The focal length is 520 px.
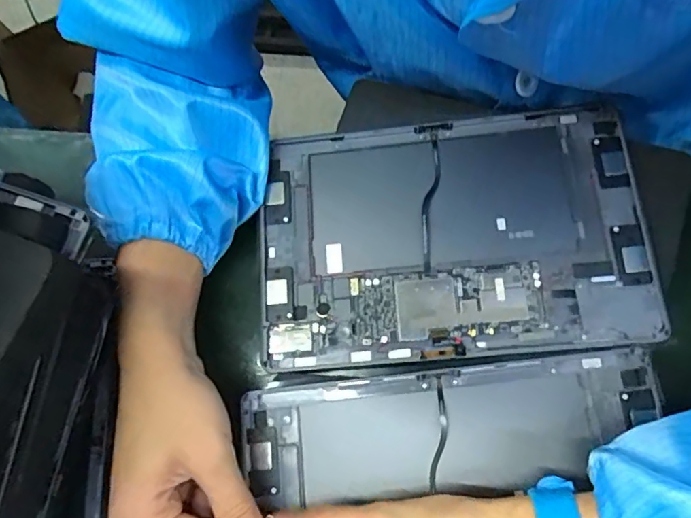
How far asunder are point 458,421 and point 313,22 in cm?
27.1

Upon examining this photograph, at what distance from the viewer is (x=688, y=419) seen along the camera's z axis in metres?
0.24

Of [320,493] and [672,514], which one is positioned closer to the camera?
[672,514]

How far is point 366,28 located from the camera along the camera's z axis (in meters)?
0.32

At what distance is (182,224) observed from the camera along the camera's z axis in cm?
33.5

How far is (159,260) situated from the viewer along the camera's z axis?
1.056ft

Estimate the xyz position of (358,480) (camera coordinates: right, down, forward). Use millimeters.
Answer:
(8, 138, 320)

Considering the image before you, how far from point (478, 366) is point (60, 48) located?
117.4 cm

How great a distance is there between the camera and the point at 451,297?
33.8cm

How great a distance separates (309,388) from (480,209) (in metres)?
0.17

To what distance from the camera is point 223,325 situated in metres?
0.38

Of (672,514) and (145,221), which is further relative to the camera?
(145,221)

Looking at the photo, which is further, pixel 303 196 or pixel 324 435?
pixel 303 196

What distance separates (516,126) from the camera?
365 mm

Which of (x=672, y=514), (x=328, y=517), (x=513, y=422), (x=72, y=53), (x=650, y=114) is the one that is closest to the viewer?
(x=672, y=514)

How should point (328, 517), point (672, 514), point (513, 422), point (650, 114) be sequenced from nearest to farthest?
point (672, 514)
point (328, 517)
point (513, 422)
point (650, 114)

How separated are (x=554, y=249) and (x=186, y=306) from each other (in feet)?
0.79

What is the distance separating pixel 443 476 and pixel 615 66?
10.08 inches

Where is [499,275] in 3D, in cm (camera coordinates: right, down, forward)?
(10.1, 1.1, 33.5)

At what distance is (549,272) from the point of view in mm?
332

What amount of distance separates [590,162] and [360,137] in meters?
0.16

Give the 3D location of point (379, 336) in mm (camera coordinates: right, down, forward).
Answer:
(22, 51, 338)

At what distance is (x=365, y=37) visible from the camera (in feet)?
1.08
